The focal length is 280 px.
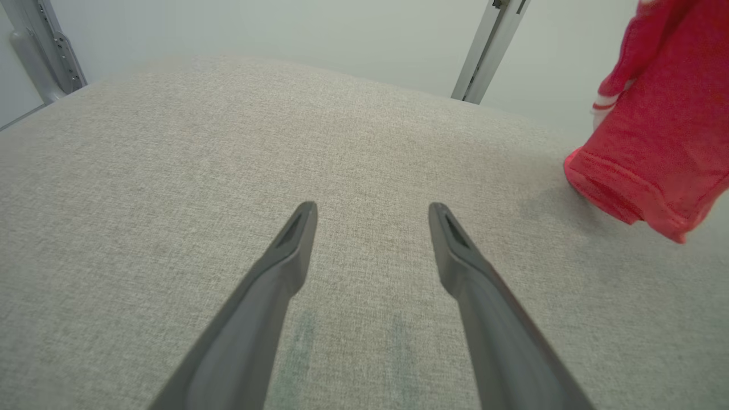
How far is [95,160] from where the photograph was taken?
0.618 ft

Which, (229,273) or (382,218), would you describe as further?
(382,218)

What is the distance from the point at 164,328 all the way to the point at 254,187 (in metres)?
0.098

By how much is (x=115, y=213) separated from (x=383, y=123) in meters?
0.229

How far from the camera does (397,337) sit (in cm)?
14.5

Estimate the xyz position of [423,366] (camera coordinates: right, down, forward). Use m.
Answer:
(0.029, 0.087, 0.138)

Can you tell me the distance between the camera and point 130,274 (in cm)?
14.0

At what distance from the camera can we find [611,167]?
0.726 feet

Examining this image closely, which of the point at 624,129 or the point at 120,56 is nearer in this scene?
the point at 624,129

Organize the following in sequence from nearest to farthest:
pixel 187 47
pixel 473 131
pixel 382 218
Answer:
1. pixel 382 218
2. pixel 473 131
3. pixel 187 47

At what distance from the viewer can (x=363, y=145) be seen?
253 mm

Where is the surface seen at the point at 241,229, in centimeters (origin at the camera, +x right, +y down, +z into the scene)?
(-7.7, 2.1, 17.0)

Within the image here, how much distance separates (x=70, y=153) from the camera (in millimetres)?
190

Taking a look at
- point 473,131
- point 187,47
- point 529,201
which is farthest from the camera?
point 187,47

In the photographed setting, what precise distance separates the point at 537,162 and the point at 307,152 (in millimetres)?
237

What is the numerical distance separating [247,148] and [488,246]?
198mm

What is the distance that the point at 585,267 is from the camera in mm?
197

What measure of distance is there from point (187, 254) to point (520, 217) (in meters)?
0.235

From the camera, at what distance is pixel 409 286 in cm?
16.5

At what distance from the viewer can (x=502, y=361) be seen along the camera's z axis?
5.7 cm

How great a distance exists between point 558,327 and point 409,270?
96mm

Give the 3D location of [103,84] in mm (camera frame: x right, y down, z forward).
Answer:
(-270, -114, 270)

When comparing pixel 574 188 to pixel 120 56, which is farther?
pixel 120 56
